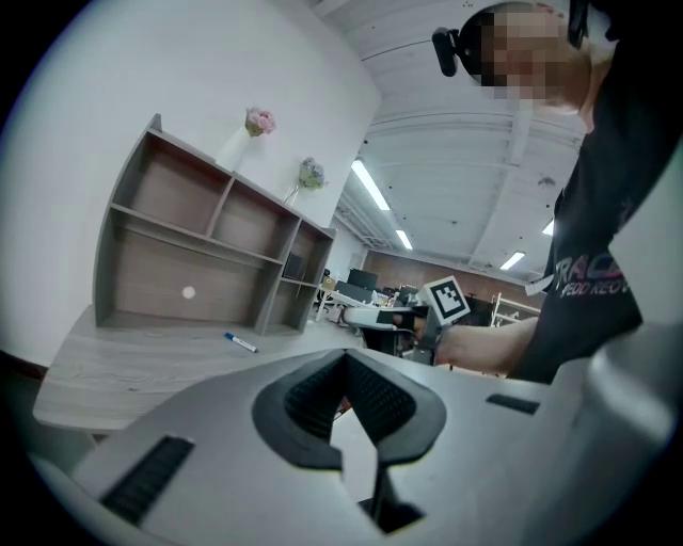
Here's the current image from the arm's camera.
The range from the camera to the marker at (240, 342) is 17 inches.
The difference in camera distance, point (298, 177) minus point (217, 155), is 11 inches.
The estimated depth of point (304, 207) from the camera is 27 inches.
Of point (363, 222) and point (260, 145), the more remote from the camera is point (363, 222).
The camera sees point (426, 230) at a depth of 120 inches.
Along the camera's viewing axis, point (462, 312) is 8 inches out.
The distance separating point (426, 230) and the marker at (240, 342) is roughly 137 inches.
